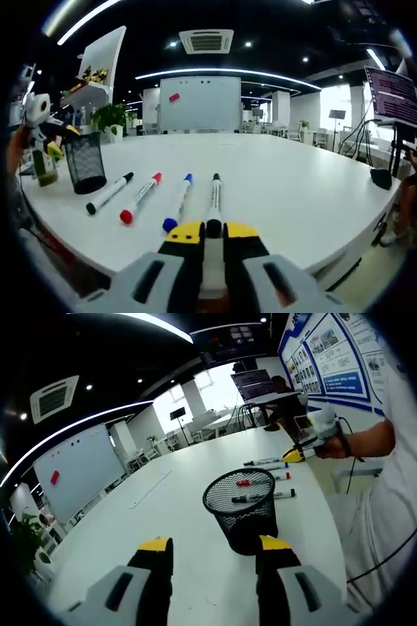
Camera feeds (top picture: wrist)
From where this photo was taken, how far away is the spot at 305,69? 3.12 meters
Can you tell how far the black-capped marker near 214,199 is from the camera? 0.16 meters
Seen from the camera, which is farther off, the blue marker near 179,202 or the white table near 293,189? the white table
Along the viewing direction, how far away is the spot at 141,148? 0.53 meters
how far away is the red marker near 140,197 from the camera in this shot 0.15 meters
